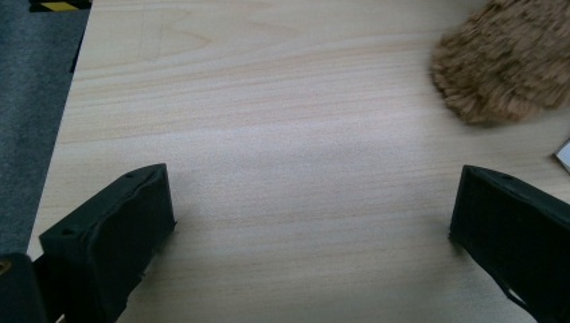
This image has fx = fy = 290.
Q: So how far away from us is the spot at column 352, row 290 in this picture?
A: 91 mm
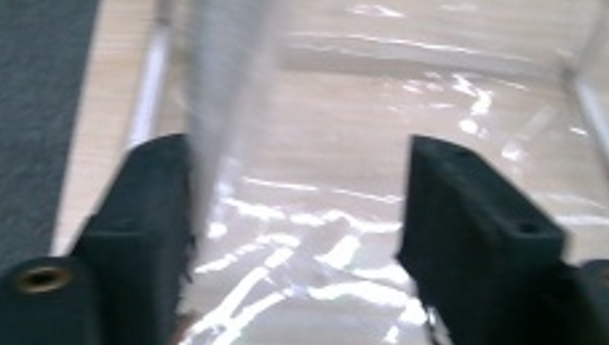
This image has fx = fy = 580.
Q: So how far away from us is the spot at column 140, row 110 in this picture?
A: 286 mm
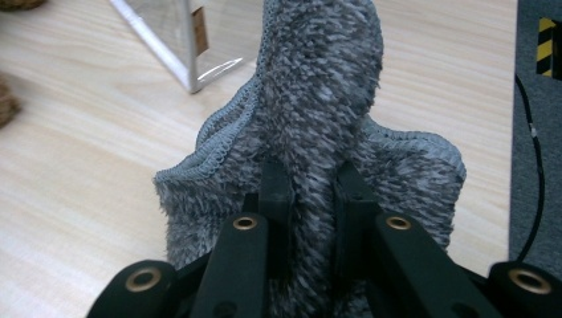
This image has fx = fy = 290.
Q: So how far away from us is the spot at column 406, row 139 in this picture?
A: 95 mm
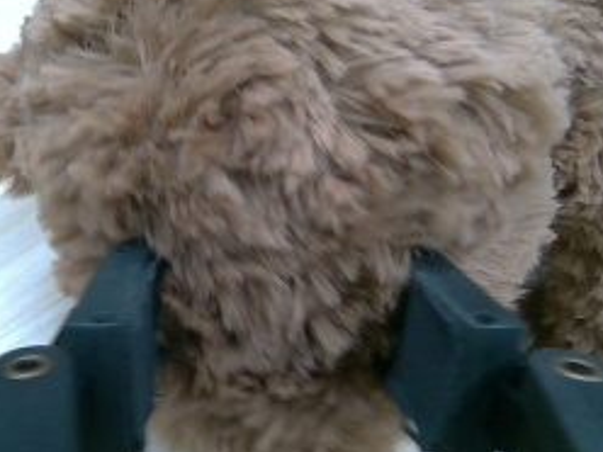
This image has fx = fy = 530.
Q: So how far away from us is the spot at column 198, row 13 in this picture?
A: 80 mm
